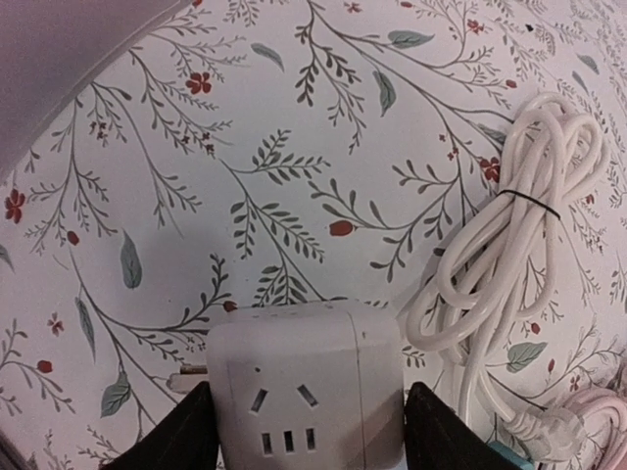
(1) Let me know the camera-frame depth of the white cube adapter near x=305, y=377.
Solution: It's roughly 8.1 centimeters from the lens.
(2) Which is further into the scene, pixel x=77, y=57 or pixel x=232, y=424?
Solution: Pixel x=77, y=57, by depth.
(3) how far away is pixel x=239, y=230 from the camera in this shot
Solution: The depth is 14.6 centimeters.
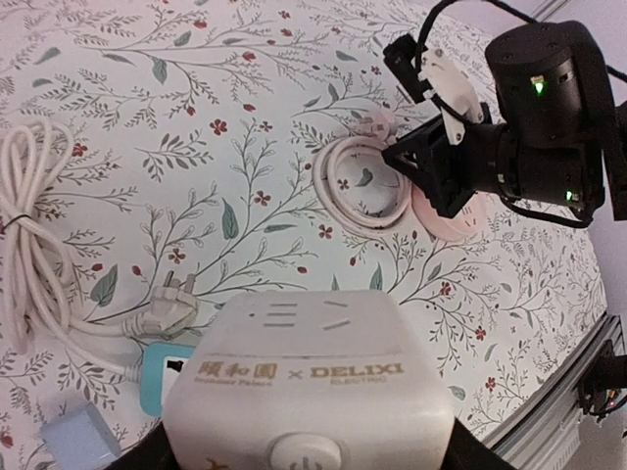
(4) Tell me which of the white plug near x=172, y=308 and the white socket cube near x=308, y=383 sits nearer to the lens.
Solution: The closer one is the white socket cube.
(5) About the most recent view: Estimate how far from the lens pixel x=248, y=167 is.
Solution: Roughly 28.6 centimeters.
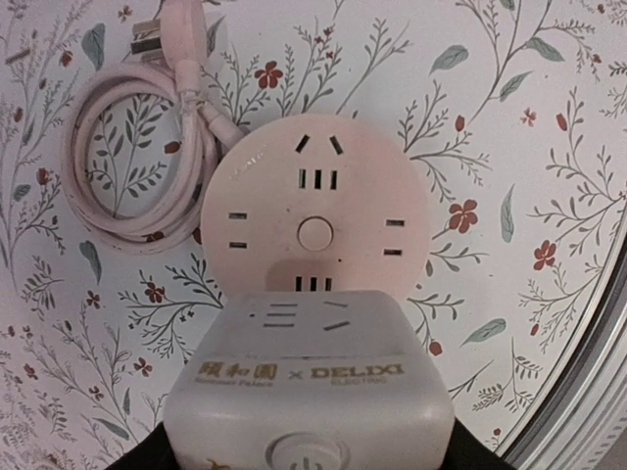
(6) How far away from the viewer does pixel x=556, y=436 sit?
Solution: The depth is 19.2 centimeters.
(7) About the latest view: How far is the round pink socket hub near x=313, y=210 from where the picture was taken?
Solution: Estimated at 13.6 centimeters.
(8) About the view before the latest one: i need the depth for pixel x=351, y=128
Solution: 34.9 centimeters.
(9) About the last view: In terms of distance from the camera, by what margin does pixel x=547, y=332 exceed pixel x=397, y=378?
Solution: Depth difference is 11.7 centimeters.
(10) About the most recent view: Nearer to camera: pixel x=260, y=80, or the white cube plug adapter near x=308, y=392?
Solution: Closer: the white cube plug adapter near x=308, y=392
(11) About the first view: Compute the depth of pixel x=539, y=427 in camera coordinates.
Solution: Somewhere near 12.7 centimeters.
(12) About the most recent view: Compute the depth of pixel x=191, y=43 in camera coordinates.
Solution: Roughly 12.4 centimeters from the viewpoint.
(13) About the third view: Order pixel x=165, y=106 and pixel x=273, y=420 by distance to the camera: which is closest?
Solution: Should be pixel x=273, y=420.
